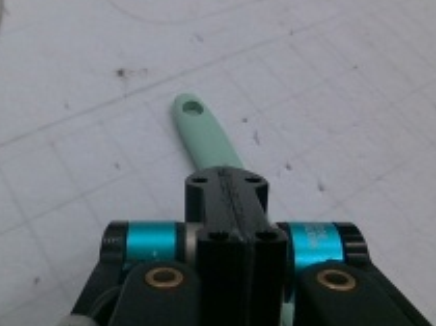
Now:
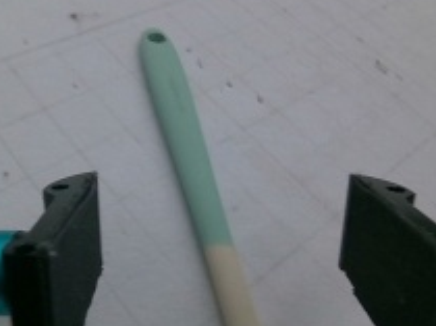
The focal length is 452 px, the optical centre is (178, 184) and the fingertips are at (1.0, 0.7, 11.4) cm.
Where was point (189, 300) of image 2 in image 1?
out of view
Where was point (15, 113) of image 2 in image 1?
[51, 200]
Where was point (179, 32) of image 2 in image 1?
[235, 95]
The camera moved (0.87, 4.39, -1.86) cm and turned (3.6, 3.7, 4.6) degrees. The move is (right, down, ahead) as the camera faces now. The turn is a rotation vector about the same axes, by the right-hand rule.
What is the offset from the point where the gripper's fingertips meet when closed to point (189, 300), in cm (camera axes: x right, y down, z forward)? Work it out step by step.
In image 1: out of view, so can't triangulate
Estimated depth ~ 13.4 cm
Right of the camera = (x - centre x) * depth / focal length = (189 - 178) * 13.4 / 452 = 0.3 cm
Down from the camera = (y - centre y) * depth / focal length = (300 - 184) * 13.4 / 452 = 3.4 cm
From the fingertips = (right, down, depth) - fingertips = (0.3, 3.4, 13.4) - (1.0, 0.7, 11.4) = (-0.7, 2.7, 2.0) cm
If I closed now, would that point be between the fingertips? no
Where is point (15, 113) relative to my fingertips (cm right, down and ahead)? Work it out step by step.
In image 1: (51, 200)
Lens distortion: small
Corrected for the turn = (51, 200) rotated by (-3.6, -3.7, -4.6) degrees = (21, 241)
Disparity in y = 241 - 113 = 128 px
Pixels from centre = 241 - 184 = 57 px
Depth = (focal length * move down - pixels from centre * move ahead) / disparity = (452 * 4.39 - 57 * (-1.86)) / 128 = (1984.28 - (-106.02)) / 128 = 2090.3 / 128 = 16.3 cm
Right of the camera = (x - centre x) * depth / focal length = (15 - 178) * 16.3 / 452 = -5.9 cm
Down from the camera = (y - centre y) * depth / focal length = (113 - 184) * 16.3 / 452 = -2.6 cm
From the fingertips = (right, down, depth) - fingertips = (-5.9, -2.6, 16.3) - (1.0, 0.7, 11.4) = (-6.9, -3.3, 4.9) cm
If I closed now, would that point be between the fingertips? no
